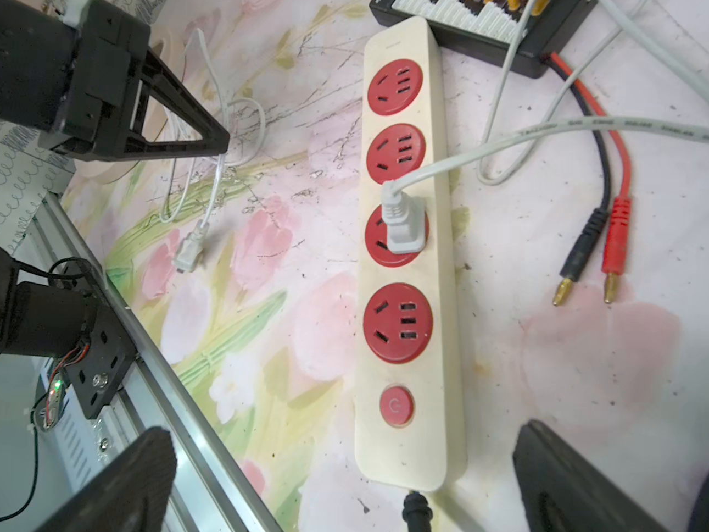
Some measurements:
From the end effector's own viewpoint, up or down to point at the white plug?
up
Is 20 cm more than the distance from the fingertips to the cream power strip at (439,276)? Answer yes or no.
yes
Which direction, left or right, aligns the end effector with the white plug?
right
